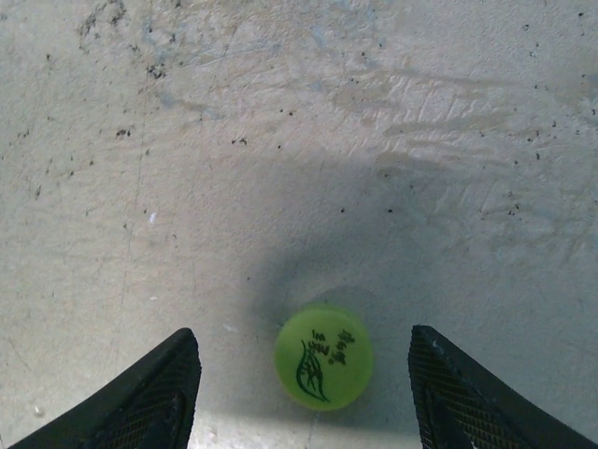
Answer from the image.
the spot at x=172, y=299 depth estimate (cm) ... 12.4
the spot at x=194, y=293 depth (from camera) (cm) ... 12.3
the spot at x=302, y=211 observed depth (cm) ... 12.4
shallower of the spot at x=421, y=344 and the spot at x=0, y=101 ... spot at x=421, y=344
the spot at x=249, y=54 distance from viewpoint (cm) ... 13.3
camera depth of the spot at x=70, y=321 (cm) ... 12.6
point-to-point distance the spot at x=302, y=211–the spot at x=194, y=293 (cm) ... 4.5
